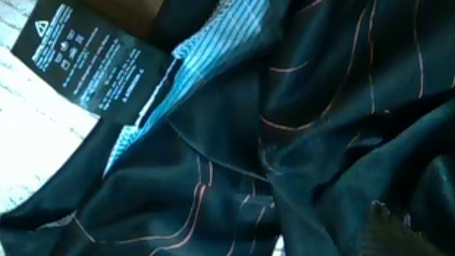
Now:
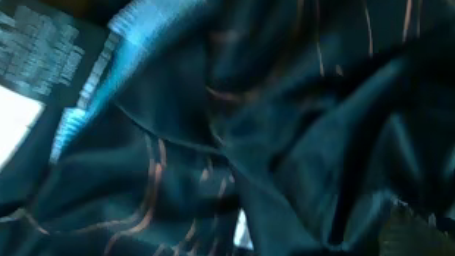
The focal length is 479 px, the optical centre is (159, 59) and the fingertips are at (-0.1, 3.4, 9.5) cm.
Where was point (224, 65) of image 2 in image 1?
[278, 97]
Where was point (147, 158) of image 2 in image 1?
[195, 178]
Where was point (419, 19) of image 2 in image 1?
out of view
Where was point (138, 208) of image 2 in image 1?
[182, 225]
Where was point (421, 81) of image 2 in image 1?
out of view
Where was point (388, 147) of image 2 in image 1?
[431, 189]
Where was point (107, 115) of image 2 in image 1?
[161, 134]
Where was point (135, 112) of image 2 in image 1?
[188, 134]
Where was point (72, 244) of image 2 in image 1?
[115, 255]
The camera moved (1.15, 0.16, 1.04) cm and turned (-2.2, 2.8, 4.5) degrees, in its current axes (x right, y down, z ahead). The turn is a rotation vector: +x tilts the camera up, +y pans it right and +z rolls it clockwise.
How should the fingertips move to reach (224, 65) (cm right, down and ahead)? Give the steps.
In image 1: (278, 97)
Lens distortion: small
Without the rotation = (278, 97) rotated by (2.2, -2.8, -4.5) degrees = (255, 70)
Shift in x = 255 - 224 = 31 px
Pixels from centre = 255 - 159 = 96 px
Depth = (focal length × move right - pixels from centre × move ahead) / shift = (479 × 1.15 - 96 × 1.04) / 31 = (550.85 - 99.84) / 31 = 451.01 / 31 = 14.5 cm
Right of the camera = (x - centre x) × depth / focal length = (224 - 159) × 14.5 / 479 = 2.0 cm
Down from the camera = (y - centre y) × depth / focal length = (65 - 59) × 14.5 / 479 = 0.2 cm
From the fingertips = (right, down, depth) - fingertips = (2.0, 0.2, 14.5) - (-0.1, 3.4, 9.5) = (2.1, -3.2, 5.0) cm
Between the fingers? no
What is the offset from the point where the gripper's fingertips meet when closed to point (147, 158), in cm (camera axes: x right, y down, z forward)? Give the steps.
In image 1: (195, 178)
Lens distortion: small
Without the rotation = (195, 178) rotated by (2.2, -2.8, -4.5) degrees = (180, 156)
Shift in x = 180 - 147 = 33 px
Pixels from centre = 180 - 159 = 21 px
Depth = (focal length × move right - pixels from centre × move ahead) / shift = (479 × 1.15 - 21 × 1.04) / 33 = (550.85 - 21.84) / 33 = 529.01 / 33 = 16.0 cm
Right of the camera = (x - centre x) × depth / focal length = (147 - 159) × 16.0 / 479 = -0.4 cm
Down from the camera = (y - centre y) × depth / focal length = (158 - 59) × 16.0 / 479 = 3.3 cm
From the fingertips = (right, down, depth) - fingertips = (-0.4, 3.3, 16.0) - (-0.1, 3.4, 9.5) = (-0.3, -0.1, 6.5) cm
Between the fingers? no
